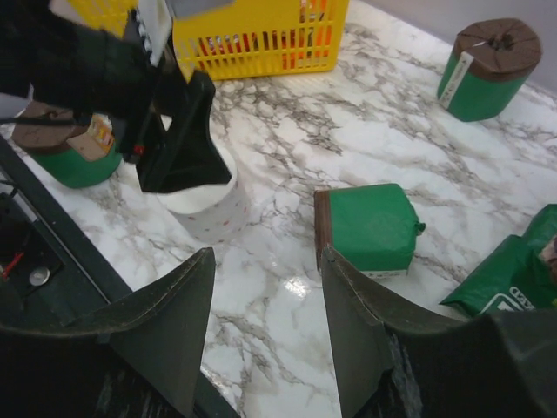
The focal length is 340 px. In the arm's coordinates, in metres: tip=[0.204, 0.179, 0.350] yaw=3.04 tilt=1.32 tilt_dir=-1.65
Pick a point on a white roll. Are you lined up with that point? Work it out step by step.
White roll: pixel (209, 205)
Going straight down, the gripper lands at: (299, 336)
Gap right in the picture ≈ -0.100 m
Gap up in the picture ≈ 0.142 m
Picture right, in the arm's axes = (cos(yaw), sin(yaw)) = (cos(3.04), sin(3.04)) = (-0.995, 0.101)
Picture up, in the arm's axes = (-sin(yaw), cos(yaw)) = (-0.101, -0.995)
Move = gap right · picture right + gap up · picture up = -0.100 · (-0.995, 0.101) + 0.142 · (-0.101, -0.995) = (0.085, -0.151) m
Goal = tip + move = (0.204, 0.179) + (0.085, -0.151) = (0.289, 0.028) m
Length of the move = √(0.085² + (-0.151)²) = 0.173 m
Lined up (within 0.02 m)? 0.173 ≥ 0.02, so no
